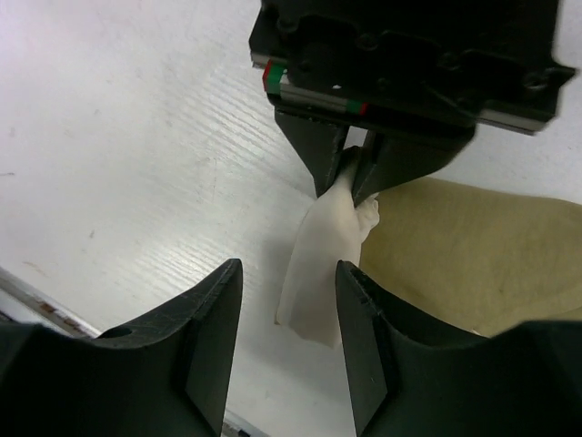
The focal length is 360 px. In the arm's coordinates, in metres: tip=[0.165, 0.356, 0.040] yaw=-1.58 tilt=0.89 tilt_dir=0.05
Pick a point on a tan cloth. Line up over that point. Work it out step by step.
Tan cloth: at (464, 246)
Spot straight below the gripper: (288, 254)
Gap right in the image ≈ 0.091 m
Gap up in the image ≈ 0.005 m
Image right, in the arm's axes = (cos(yaw), sin(yaw)) = (cos(-1.58), sin(-1.58)) = (-0.009, -1.000)
Image up, in the arm's axes = (-sin(yaw), cos(yaw)) = (1.000, -0.009)
Move = gap right · image right + gap up · image up = 0.091 · (-0.009, -1.000) + 0.005 · (1.000, -0.009) = (0.004, -0.091) m
Goal = tip + move = (0.165, 0.356) + (0.004, -0.091) = (0.169, 0.265) m
Length of the move = √(0.004² + (-0.091)²) = 0.091 m
Lined up before the move (within 0.02 m)? 0.091 ≥ 0.02, so no
